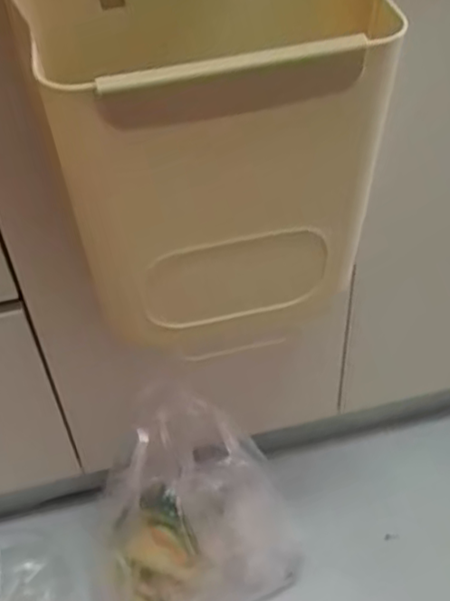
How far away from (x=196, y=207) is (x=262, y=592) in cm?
62.0

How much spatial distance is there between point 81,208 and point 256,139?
0.115 meters

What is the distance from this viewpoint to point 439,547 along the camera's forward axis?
95.5cm

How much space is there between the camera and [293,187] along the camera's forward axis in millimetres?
461

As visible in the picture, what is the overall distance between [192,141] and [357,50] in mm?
104

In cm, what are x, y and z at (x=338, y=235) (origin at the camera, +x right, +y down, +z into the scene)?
(8.2, -4.7, 50.9)

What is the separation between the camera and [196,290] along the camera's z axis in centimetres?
51.4

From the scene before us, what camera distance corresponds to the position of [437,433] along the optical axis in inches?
40.96

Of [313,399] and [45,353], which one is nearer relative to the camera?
[45,353]

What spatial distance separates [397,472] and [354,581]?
0.551 ft

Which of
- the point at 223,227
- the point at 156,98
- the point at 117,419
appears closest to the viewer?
the point at 156,98

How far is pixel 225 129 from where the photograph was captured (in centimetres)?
41.2

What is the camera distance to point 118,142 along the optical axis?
39.9 centimetres

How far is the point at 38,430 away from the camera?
83.1cm

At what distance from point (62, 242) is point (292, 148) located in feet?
1.117

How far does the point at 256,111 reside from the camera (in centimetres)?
40.8

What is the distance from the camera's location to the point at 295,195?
1.530ft

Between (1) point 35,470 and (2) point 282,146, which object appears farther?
(1) point 35,470

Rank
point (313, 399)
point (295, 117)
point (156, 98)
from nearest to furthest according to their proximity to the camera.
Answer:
point (156, 98), point (295, 117), point (313, 399)

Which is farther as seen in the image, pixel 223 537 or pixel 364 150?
pixel 223 537

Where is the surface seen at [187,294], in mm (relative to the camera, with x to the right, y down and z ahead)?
(-27, -4, 515)

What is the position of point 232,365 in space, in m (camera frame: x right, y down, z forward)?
(0.009, 0.077, 0.825)
